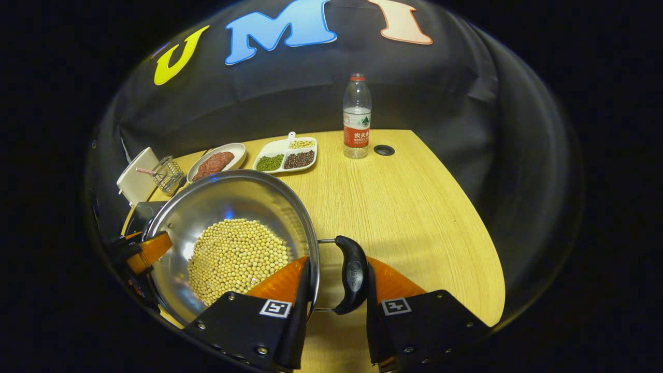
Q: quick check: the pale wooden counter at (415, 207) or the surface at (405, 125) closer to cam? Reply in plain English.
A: That would be the pale wooden counter at (415, 207).
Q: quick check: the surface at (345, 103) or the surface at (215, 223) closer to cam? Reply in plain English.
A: That would be the surface at (215, 223).
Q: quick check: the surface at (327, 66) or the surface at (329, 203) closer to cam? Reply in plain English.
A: That would be the surface at (329, 203).
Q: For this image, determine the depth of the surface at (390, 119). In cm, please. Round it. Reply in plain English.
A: About 46 cm from the camera.
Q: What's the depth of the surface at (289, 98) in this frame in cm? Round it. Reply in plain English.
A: Around 41 cm.
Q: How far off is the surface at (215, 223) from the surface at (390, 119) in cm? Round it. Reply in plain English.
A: It's about 54 cm.
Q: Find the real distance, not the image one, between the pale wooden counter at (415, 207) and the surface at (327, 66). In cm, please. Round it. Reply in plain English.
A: roughly 45 cm
